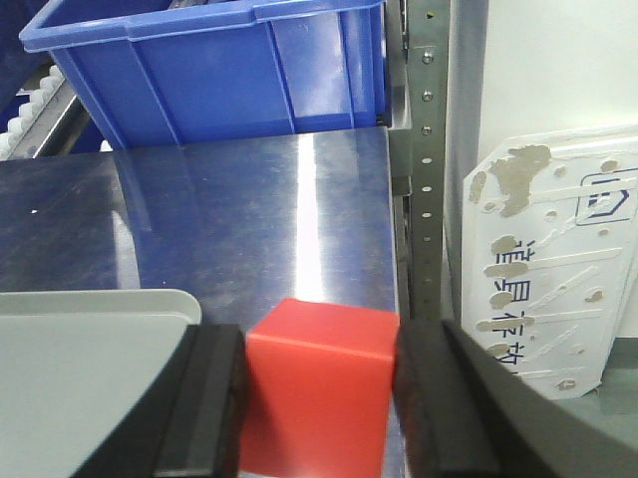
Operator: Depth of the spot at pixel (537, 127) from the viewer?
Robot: Approx. 707 mm
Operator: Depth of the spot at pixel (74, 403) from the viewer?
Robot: Approx. 305 mm
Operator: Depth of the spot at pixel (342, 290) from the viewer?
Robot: Approx. 347 mm
